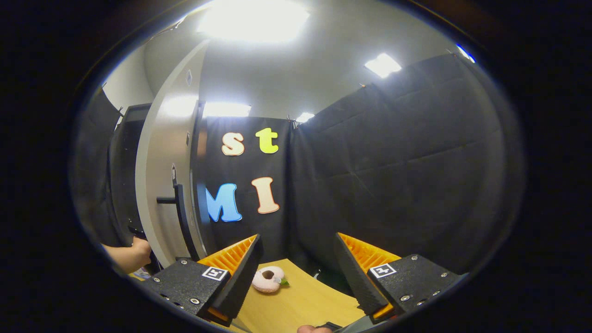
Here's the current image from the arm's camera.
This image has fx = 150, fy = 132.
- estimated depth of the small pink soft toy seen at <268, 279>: 468mm
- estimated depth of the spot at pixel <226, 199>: 900mm
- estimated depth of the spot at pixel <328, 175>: 942mm
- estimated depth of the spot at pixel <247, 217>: 918mm
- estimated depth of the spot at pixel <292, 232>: 1007mm
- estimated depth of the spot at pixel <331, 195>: 907mm
